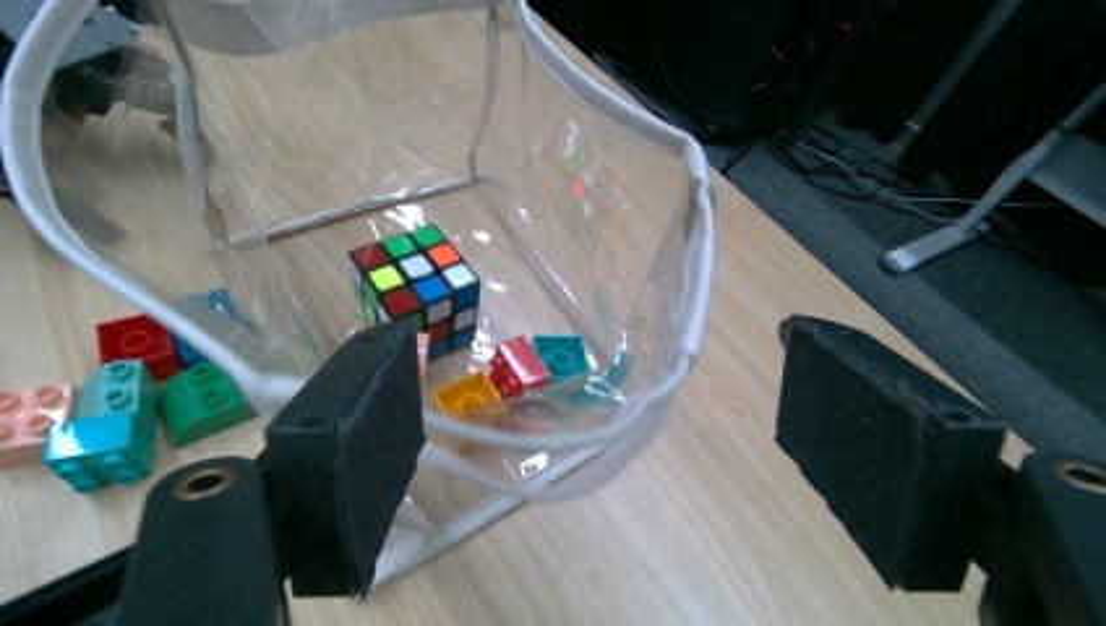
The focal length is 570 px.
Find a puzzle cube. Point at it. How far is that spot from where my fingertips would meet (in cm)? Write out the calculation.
Where the fingertips would meet: at (597, 346), depth ≈ 11.2 cm
Puzzle cube: at (416, 280), depth ≈ 31.4 cm
Forward = object depth - fingertip depth = 31.4 - 11.2 = 20.2 cm
Right of the fingertips ≈ -8.4 cm
Down from the fingertips ≈ -2.5 cm
Distance = √(forward² + right² + down²) = √(20.2² + (-8.4)² + (-2.5)²) = 22.0 cm
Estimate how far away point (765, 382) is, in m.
0.40
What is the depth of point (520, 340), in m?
0.33
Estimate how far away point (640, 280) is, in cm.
43.2
